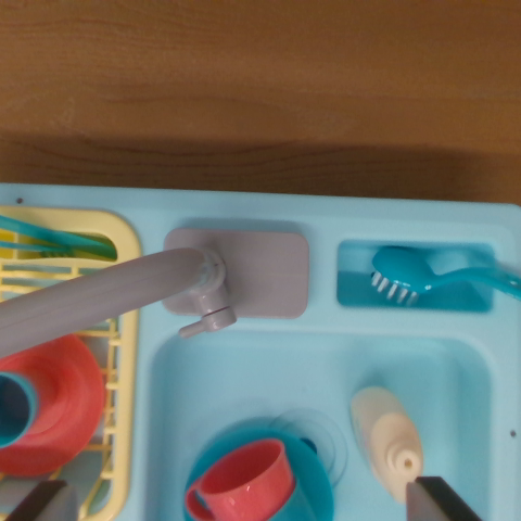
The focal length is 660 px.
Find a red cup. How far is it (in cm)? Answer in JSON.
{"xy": [250, 483], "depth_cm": 38.5}
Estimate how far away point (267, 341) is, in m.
0.451
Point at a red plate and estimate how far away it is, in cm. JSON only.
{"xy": [63, 358], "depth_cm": 42.6}
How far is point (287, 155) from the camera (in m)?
0.491
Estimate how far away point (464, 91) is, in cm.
49.6
